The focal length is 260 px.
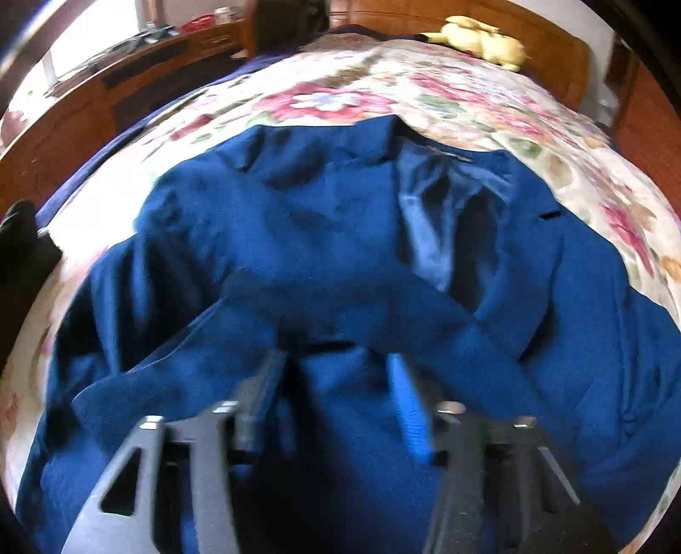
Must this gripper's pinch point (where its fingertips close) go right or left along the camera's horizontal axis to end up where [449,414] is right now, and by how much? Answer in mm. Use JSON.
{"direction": "right", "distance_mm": 32}

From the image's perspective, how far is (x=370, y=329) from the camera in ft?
0.405

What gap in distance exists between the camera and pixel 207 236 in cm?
14.7

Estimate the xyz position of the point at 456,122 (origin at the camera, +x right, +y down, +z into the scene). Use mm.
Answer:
(197, -285, 354)

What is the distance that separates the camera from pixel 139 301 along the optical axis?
0.374ft

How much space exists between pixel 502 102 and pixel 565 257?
66.4 cm

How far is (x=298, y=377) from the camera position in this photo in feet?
0.366

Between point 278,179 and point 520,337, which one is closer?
point 520,337

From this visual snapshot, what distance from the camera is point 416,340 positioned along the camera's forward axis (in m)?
0.123

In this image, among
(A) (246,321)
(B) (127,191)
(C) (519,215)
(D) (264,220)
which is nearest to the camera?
(A) (246,321)

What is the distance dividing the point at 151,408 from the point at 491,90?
3.355ft

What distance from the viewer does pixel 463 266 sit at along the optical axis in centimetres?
16.7

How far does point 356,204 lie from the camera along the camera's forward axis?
18.6cm

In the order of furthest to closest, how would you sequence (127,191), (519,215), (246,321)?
(127,191) > (519,215) > (246,321)

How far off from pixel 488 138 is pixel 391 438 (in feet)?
1.452

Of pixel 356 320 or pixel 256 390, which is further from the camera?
pixel 356 320

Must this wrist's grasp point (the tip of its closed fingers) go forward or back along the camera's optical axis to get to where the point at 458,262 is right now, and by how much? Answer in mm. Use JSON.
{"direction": "forward", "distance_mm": 39}

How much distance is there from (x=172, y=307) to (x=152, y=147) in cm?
38.2

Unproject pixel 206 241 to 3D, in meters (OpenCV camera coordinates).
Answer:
(-0.082, -0.029, 0.145)

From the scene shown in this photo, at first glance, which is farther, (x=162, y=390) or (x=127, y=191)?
(x=127, y=191)

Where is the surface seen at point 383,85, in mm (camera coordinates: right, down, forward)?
(93, -447, 447)

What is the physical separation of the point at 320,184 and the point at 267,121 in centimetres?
21.8

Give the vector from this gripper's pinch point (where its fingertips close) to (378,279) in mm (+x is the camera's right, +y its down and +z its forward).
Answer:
(18, -42, 6)

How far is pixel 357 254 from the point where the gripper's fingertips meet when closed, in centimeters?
5.7

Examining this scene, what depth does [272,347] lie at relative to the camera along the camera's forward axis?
116mm

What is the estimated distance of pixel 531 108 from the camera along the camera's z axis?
0.536 m

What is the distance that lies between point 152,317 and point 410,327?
0.443 ft
